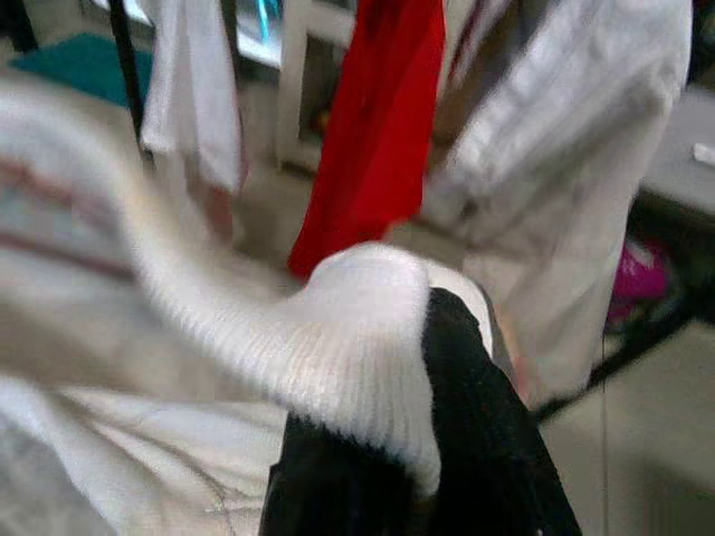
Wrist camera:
the point at (499, 448) depth estimate (mm) = 58
far object the point at (550, 145) vs the point at (542, 442) = point at (550, 145)
the point at (587, 42) depth from viewpoint (mm) = 369
front-most of the point at (294, 63), the red shirt at (380, 124) = red shirt at (380, 124)
depth to the point at (581, 97) (mm) = 385
